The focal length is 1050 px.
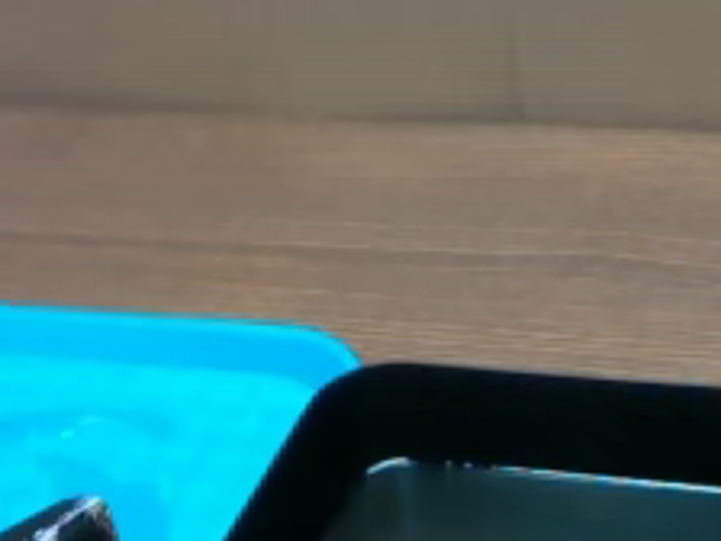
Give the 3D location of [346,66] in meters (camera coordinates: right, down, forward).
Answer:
(-0.007, -0.128, 0.667)

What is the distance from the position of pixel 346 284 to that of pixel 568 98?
0.670ft

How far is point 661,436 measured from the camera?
0.343 meters

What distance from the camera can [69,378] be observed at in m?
0.471

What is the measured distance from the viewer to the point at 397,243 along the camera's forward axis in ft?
1.774

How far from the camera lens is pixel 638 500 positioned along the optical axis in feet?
1.150

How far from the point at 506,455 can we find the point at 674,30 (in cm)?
31.8

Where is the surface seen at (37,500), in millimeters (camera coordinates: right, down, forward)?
(-107, 79, 409)

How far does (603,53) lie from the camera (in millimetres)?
601

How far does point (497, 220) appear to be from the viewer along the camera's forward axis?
54.6 cm

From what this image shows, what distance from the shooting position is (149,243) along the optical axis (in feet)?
1.894

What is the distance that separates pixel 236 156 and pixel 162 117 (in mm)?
93

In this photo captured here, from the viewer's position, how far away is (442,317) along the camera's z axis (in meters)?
0.475

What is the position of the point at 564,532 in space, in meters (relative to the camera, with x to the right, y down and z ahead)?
(0.068, 0.086, 0.345)

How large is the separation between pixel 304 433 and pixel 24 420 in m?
0.145

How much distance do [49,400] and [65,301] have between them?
8.4 centimetres

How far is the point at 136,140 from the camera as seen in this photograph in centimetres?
70.1
